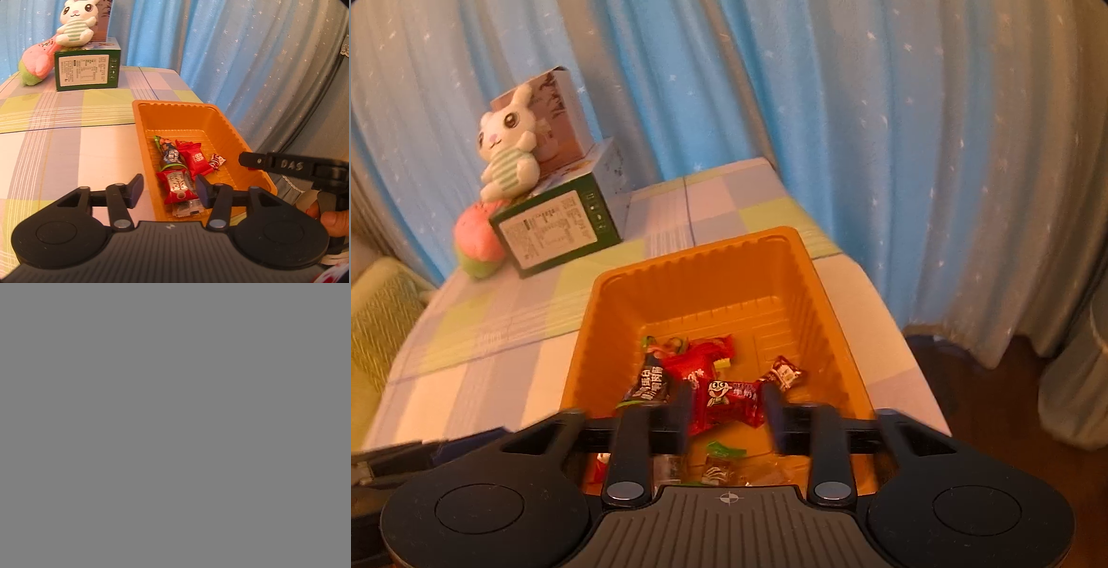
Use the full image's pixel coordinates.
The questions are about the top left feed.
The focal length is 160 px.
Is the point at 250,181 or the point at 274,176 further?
the point at 274,176

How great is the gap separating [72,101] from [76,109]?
0.145ft

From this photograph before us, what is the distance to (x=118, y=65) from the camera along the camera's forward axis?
432mm

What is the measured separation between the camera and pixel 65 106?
1.182 ft

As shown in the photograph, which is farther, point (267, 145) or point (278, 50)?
point (267, 145)

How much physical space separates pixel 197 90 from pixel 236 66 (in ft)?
0.863

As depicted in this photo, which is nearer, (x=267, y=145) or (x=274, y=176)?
(x=274, y=176)

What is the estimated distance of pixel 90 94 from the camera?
1.388 feet

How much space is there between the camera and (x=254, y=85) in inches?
33.75

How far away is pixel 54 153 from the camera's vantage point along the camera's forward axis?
259 mm

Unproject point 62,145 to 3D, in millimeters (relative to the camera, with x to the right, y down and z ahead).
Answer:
(-217, 16, 277)

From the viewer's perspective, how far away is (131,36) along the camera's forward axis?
0.628m

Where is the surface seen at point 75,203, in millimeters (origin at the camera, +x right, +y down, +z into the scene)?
(-56, 39, 79)

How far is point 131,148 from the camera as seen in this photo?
32.3 centimetres

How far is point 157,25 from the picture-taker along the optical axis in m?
0.654

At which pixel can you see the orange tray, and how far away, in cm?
(220, 122), 37.4 cm

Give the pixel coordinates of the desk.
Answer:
(65, 135)

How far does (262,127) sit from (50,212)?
116.4cm

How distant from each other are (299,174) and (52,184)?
0.329 metres
